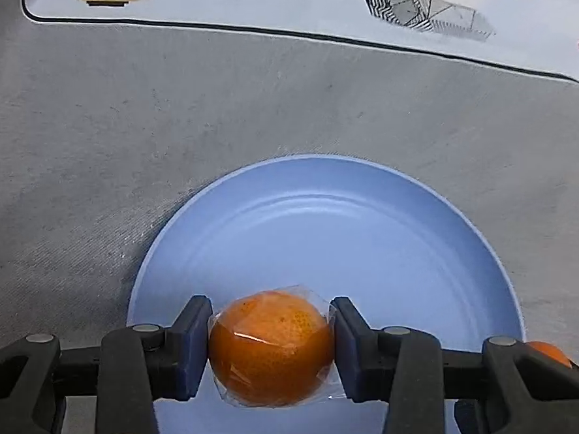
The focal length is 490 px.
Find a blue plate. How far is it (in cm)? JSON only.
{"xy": [325, 224], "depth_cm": 25.7}
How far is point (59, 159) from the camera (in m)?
0.260
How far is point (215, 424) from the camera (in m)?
0.194
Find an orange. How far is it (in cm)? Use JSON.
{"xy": [271, 345], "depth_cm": 11.8}
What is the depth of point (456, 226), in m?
0.254
